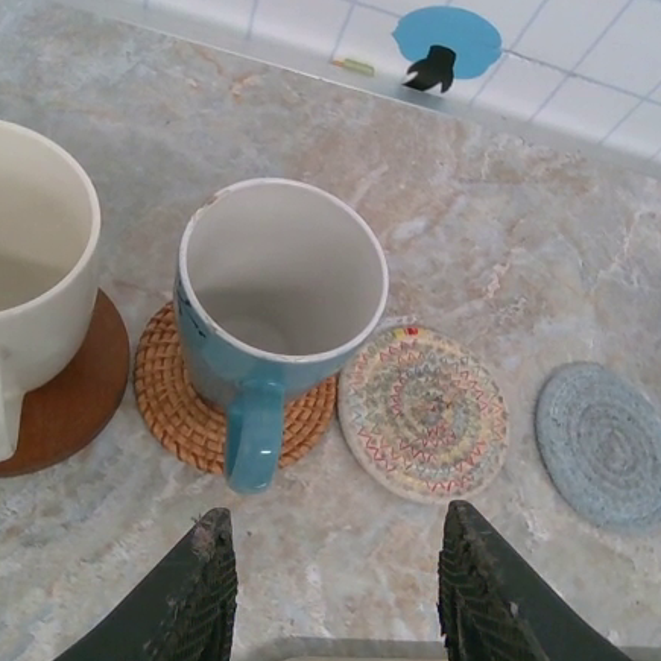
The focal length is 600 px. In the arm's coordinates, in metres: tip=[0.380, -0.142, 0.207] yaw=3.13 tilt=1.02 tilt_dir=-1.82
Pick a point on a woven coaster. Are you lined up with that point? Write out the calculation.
Woven coaster: at (173, 411)
Where the gripper would land if lowered straight down: (181, 612)
Offset right in the image ≈ -0.014 m
Offset up in the image ≈ 0.090 m
Image right, in the arm's axes = (cos(yaw), sin(yaw)) = (cos(3.13), sin(3.13)) = (-1.000, 0.012)
Image up, in the arm's axes = (-sin(yaw), cos(yaw)) = (-0.012, -1.000)
Move = offset right · image right + offset up · image up = -0.014 · (-1.000, 0.012) + 0.090 · (-0.012, -1.000) = (0.013, -0.090) m
New position = tip + move = (0.380, -0.142) + (0.013, -0.090) = (0.393, -0.232) m
Length of the move = √(0.013² + (-0.090)²) = 0.091 m
Lined up (within 0.02 m)? 0.091 ≥ 0.02, so no
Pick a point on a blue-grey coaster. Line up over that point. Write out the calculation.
Blue-grey coaster: at (607, 444)
Where the gripper would land if lowered straight down: (181, 612)
Offset right in the image ≈ 0.251 m
Offset up in the image ≈ 0.097 m
Image right, in the arm's axes = (cos(yaw), sin(yaw)) = (cos(3.13), sin(3.13)) = (-1.000, 0.012)
Image up, in the arm's axes = (-sin(yaw), cos(yaw)) = (-0.012, -1.000)
Move = offset right · image right + offset up · image up = 0.251 · (-1.000, 0.012) + 0.097 · (-0.012, -1.000) = (-0.252, -0.094) m
New position = tip + move = (0.380, -0.142) + (-0.252, -0.094) = (0.128, -0.236) m
Length of the move = √((-0.252)² + (-0.094)²) = 0.269 m
Lined up before moving (within 0.02 m)? 0.269 ≥ 0.02, so no
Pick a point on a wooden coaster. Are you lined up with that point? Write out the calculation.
Wooden coaster: at (76, 421)
Where the gripper would land if lowered straight down: (181, 612)
Offset right in the image ≈ -0.057 m
Offset up in the image ≈ 0.078 m
Image right, in the arm's axes = (cos(yaw), sin(yaw)) = (cos(3.13), sin(3.13)) = (-1.000, 0.012)
Image up, in the arm's axes = (-sin(yaw), cos(yaw)) = (-0.012, -1.000)
Move = offset right · image right + offset up · image up = -0.057 · (-1.000, 0.012) + 0.078 · (-0.012, -1.000) = (0.056, -0.079) m
New position = tip + move = (0.380, -0.142) + (0.056, -0.079) = (0.436, -0.221) m
Length of the move = √(0.056² + (-0.079)²) = 0.097 m
Lined up (within 0.02 m)? 0.097 ≥ 0.02, so no
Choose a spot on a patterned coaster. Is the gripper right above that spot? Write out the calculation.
Patterned coaster: at (424, 414)
Where the gripper would land if lowered straight down: (181, 612)
Offset right in the image ≈ 0.125 m
Offset up in the image ≈ 0.103 m
Image right, in the arm's axes = (cos(yaw), sin(yaw)) = (cos(3.13), sin(3.13)) = (-1.000, 0.012)
Image up, in the arm's axes = (-sin(yaw), cos(yaw)) = (-0.012, -1.000)
Move = offset right · image right + offset up · image up = 0.125 · (-1.000, 0.012) + 0.103 · (-0.012, -1.000) = (-0.126, -0.101) m
New position = tip + move = (0.380, -0.142) + (-0.126, -0.101) = (0.254, -0.243) m
Length of the move = √((-0.126)² + (-0.101)²) = 0.161 m
Lined up (within 0.02 m)? 0.161 ≥ 0.02, so no
